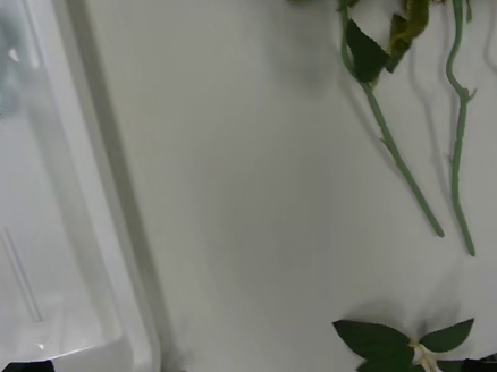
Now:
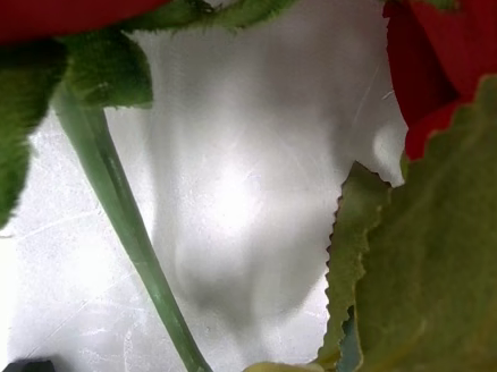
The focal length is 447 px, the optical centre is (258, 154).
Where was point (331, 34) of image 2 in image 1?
out of view
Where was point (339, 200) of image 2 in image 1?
[390, 26]
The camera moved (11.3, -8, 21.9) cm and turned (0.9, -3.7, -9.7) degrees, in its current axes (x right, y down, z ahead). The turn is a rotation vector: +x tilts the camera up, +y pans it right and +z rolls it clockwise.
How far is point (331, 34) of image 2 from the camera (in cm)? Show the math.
Match in image 1: out of view, so can't triangulate
Estimated depth ≈ 8.9 cm
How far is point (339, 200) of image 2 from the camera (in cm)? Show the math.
Match in image 1: (390, 26)
Lens distortion: small
Corrected for the turn = (390, 26) rotated by (-0.9, 3.7, 9.7) degrees = (441, 58)
Parallax in y = 58 - 200 = -142 px
Pixels from centre = 58 - 154 = -96 px
Depth = (focal length * move down - pixels from centre * move ahead) / parallax = (447 * (-8) - (-96) * 21.9) / (-142) = (-3576 - (-2102.4)) / (-142) = -1473.6 / (-142) = 10.4 cm
